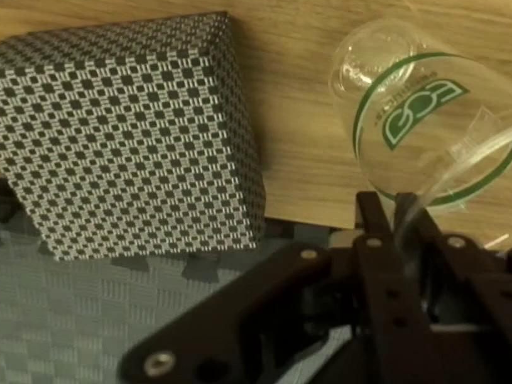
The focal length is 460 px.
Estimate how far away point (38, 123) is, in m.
0.202
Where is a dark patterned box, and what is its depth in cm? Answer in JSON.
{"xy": [105, 108], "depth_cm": 19.7}
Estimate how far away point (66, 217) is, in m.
0.234
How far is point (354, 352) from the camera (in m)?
0.089
